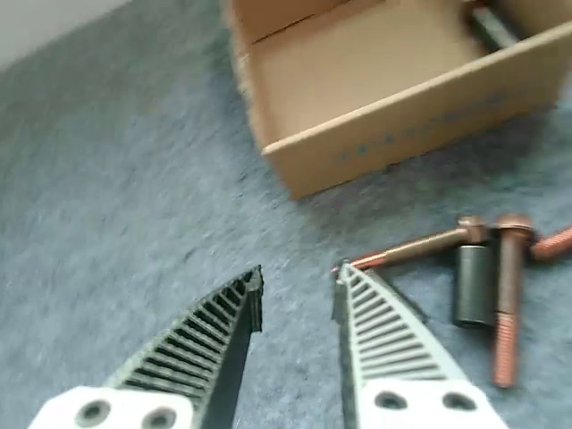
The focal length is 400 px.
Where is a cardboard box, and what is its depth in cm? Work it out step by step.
Pixel: (402, 144)
Endpoints: (245, 100), (554, 100)
Size in the image = 554 - 245 = 309 px
Actual size ≈ 16.1 cm
Distance = focal length × actual size / size in the image = 400 × 16.1 / 309 = 20.8 cm
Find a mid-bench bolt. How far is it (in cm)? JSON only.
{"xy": [413, 251], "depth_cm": 19.4}
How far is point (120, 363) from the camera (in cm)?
23.1
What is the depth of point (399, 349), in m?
0.088
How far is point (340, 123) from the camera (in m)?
0.186
